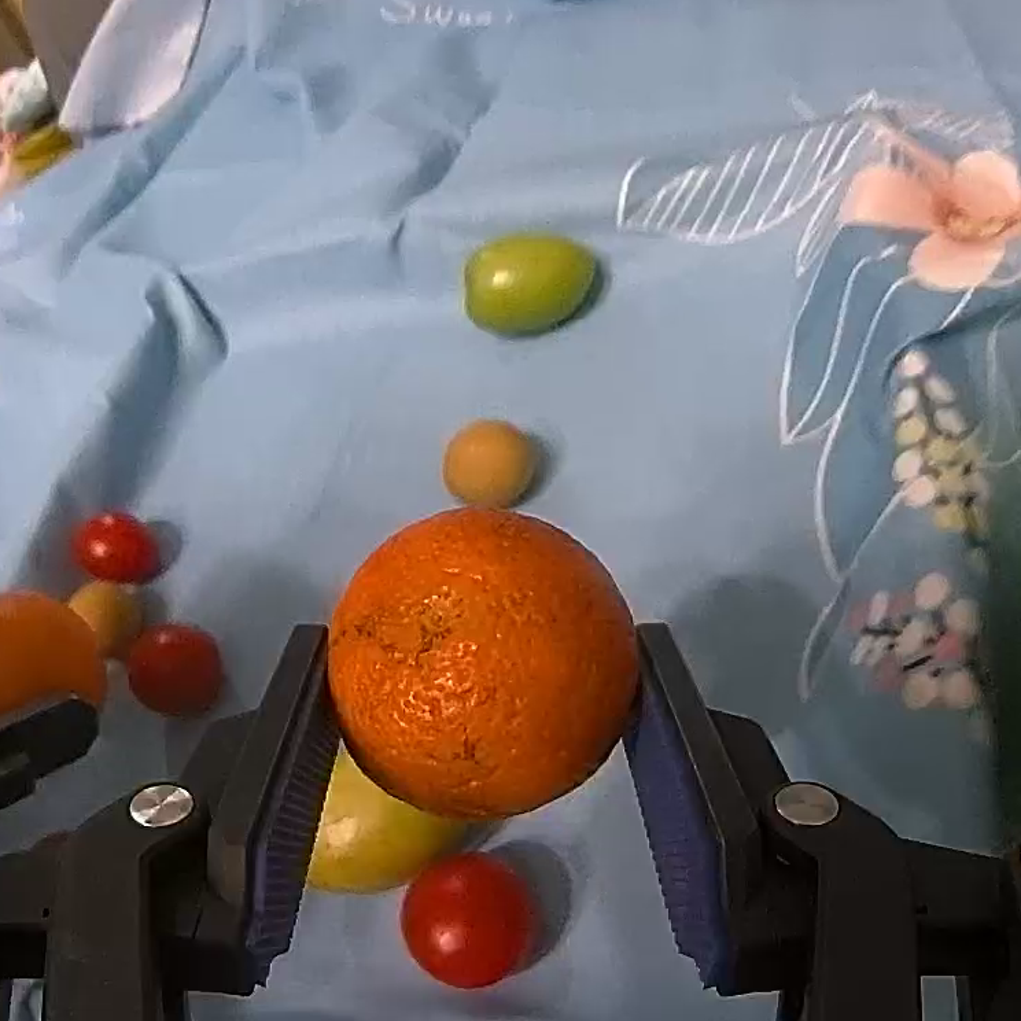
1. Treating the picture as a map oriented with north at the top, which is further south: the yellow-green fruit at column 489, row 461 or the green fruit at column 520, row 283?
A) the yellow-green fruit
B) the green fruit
A
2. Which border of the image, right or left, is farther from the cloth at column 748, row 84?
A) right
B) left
B
